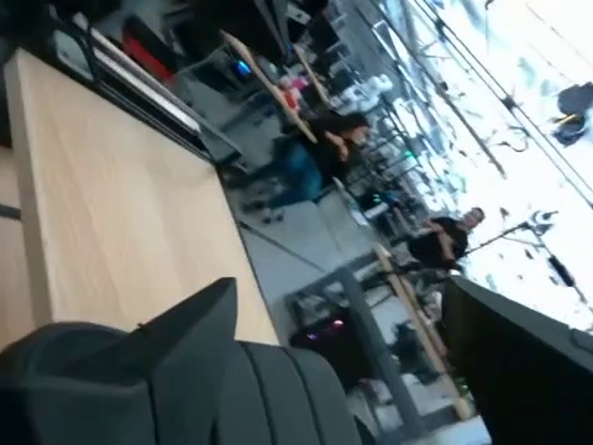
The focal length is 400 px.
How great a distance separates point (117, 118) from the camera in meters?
0.292

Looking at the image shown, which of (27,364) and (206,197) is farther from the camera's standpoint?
(206,197)

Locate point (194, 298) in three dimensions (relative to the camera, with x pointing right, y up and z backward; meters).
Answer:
(-0.023, -0.017, -0.090)

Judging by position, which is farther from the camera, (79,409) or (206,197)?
(206,197)

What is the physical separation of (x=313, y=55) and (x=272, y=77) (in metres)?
2.073

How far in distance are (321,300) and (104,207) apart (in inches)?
102.28

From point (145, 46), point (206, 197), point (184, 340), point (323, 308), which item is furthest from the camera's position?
point (323, 308)

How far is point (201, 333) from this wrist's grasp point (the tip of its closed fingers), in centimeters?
4.3

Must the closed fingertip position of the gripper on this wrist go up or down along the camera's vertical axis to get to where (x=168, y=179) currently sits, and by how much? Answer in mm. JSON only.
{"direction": "up", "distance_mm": 52}

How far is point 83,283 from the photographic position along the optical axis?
0.187m

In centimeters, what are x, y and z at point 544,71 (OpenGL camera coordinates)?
(220.6, 134.7, -352.4)

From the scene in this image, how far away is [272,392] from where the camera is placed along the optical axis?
0.160 meters

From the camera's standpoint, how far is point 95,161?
0.242 m

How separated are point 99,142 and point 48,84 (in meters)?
0.043

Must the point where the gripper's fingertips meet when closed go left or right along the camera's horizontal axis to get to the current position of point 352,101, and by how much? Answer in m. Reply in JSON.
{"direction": "right", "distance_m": 0.496}

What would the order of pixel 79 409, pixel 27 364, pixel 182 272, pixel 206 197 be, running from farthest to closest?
1. pixel 206 197
2. pixel 182 272
3. pixel 27 364
4. pixel 79 409

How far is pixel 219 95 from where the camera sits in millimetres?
3099

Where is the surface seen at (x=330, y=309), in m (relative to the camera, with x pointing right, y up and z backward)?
(0.231, -0.591, -2.710)

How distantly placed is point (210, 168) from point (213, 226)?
8.5 centimetres

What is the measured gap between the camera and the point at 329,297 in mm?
2738

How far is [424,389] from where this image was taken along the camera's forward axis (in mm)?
2592

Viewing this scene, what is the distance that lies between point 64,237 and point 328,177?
2.960 metres

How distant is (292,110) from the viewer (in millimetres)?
2765

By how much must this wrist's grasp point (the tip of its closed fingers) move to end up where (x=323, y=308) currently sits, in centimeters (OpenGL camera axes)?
(17.1, -56.9, -262.6)

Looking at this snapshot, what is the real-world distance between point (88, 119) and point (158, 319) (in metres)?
0.226

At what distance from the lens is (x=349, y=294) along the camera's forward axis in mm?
2663

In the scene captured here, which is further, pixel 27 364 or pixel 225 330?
pixel 27 364
